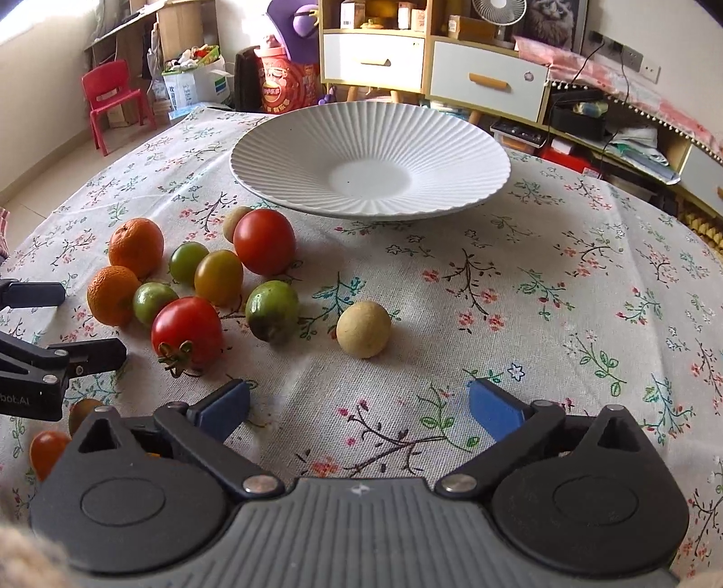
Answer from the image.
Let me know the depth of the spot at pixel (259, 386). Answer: around 146 mm
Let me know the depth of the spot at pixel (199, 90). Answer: around 1156 mm
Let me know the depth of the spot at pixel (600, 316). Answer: around 168 mm
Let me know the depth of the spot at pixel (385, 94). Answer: around 1032 mm
